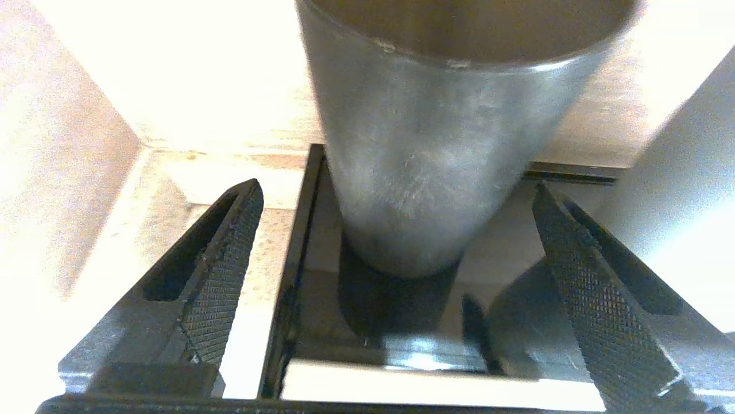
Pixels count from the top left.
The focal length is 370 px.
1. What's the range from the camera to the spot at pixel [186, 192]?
0.247 meters
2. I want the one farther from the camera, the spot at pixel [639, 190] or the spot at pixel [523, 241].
the spot at pixel [523, 241]
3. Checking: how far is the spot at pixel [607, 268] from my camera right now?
0.081 meters
